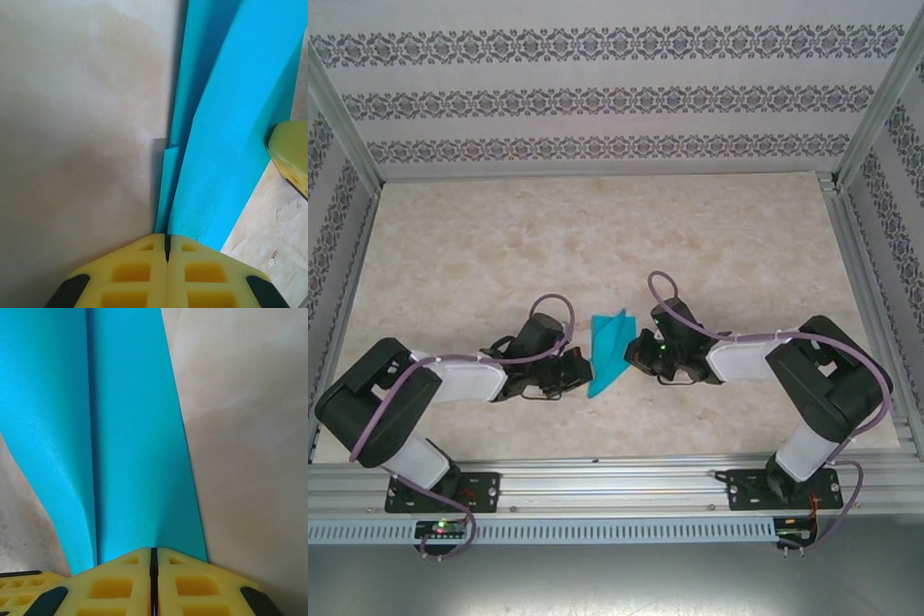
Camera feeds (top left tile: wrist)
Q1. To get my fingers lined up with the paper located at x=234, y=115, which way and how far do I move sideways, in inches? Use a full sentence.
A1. The left/right displacement of the paper located at x=234, y=115 relative to the tool tip is 0.9in right.

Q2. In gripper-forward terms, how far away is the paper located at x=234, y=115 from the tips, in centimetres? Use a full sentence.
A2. Moving straight along its axis, the tool tip reaches the level of the paper located at x=234, y=115 after 2.0cm.

